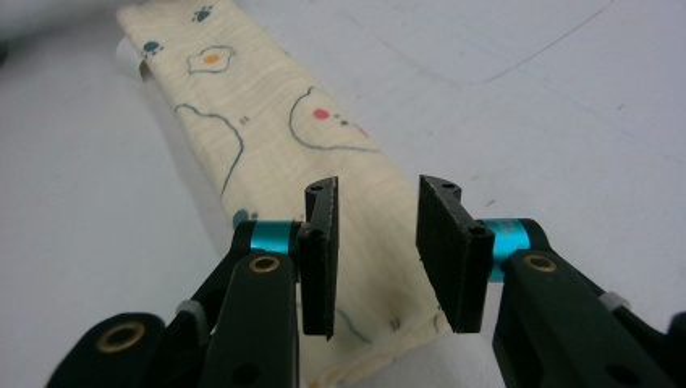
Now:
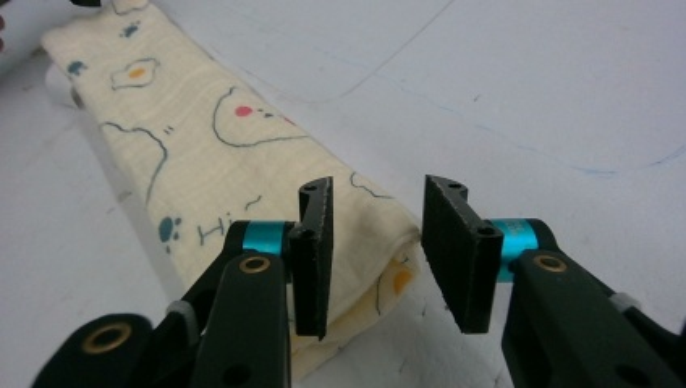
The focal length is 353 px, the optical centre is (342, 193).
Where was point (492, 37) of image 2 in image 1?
[638, 54]
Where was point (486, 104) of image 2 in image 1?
[631, 113]
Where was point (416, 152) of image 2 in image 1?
[561, 144]
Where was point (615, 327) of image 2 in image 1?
on the gripper
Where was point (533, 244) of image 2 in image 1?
on the gripper
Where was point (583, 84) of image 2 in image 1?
out of view
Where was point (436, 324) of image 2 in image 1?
hidden
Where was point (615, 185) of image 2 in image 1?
out of view
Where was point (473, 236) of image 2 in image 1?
on the gripper
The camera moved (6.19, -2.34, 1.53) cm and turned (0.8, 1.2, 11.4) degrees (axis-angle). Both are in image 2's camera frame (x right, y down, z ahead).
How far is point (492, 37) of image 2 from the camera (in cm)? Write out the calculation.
In image 1: (638, 54)
Lens distortion: small
With the camera's turn undone = (638, 54) rotated by (-0.8, -1.2, -11.4) degrees = (592, 8)
Disparity in x = 592 - 492 = 100 px
Pixels from centre = 592 - 342 = 250 px
Depth = (focal length * move right - pixels from centre * move ahead) / disparity = (353 * 6.19 - 250 * 1.53) / 100 = (2185.07 - 382.5) / 100 = 1802.57 / 100 = 18.0 cm
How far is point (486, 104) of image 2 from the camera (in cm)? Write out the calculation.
In image 1: (631, 113)
Lens distortion: small
With the camera's turn undone = (631, 113) rotated by (-0.8, -1.2, -11.4) degrees = (597, 66)
Disparity in x = 597 - 486 = 111 px
Pixels from centre = 597 - 342 = 255 px
Depth = (focal length * move right - pixels from centre * move ahead) / disparity = (353 * 6.19 - 255 * 1.53) / 111 = (2185.07 - 390.15) / 111 = 1794.92 / 111 = 16.2 cm
